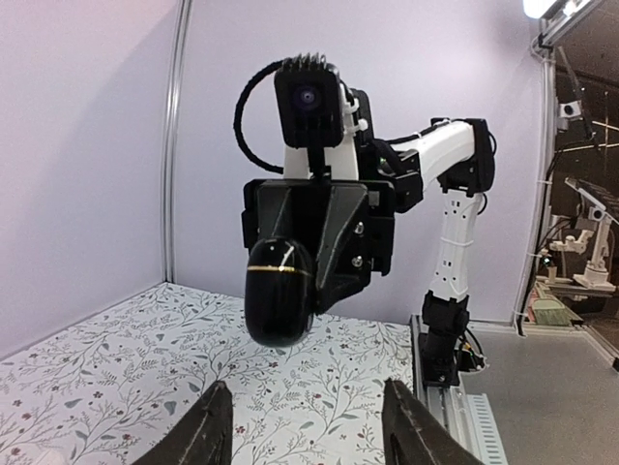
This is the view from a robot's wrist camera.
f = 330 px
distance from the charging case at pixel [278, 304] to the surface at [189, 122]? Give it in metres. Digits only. 0.906
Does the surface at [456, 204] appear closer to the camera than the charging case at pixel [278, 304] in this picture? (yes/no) no
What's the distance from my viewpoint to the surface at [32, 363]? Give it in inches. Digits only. 16.5
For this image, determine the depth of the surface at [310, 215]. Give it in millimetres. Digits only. 201
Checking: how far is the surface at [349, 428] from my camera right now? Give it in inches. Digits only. 16.1
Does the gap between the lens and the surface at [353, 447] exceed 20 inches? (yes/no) no
